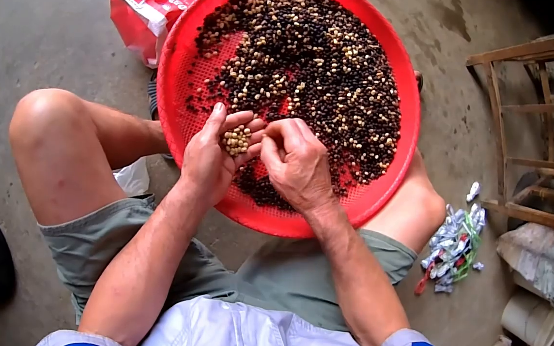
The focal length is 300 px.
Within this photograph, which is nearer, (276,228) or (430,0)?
(276,228)

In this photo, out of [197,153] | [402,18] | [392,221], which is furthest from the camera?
[402,18]

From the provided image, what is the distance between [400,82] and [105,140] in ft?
1.69

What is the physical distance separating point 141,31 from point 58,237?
20.69 inches

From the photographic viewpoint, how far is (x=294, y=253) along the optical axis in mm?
518

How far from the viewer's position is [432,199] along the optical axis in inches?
18.49

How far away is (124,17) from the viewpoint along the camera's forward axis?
0.55m

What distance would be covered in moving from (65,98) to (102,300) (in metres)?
0.23

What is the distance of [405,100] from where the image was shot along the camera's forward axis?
0.53 m

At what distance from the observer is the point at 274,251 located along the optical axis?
52.5cm

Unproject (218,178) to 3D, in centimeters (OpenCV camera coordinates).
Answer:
(-7.5, 0.7, 37.7)

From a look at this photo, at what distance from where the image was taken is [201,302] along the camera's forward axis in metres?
0.29

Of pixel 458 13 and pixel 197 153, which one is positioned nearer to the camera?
pixel 197 153

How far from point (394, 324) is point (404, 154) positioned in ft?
1.03

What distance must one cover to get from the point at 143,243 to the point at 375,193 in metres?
0.39

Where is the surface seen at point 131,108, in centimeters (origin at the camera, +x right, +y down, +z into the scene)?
(-35.3, -16.2, 65.7)

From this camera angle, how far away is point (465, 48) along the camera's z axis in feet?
2.96

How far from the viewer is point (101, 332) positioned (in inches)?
9.99

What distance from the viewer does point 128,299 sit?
0.912 feet

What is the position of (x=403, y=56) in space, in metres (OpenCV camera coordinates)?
(0.240, -0.221, 0.496)

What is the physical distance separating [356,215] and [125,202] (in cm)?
36.1

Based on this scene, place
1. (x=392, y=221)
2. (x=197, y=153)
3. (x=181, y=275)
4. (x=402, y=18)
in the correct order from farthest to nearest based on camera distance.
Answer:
(x=402, y=18)
(x=392, y=221)
(x=181, y=275)
(x=197, y=153)
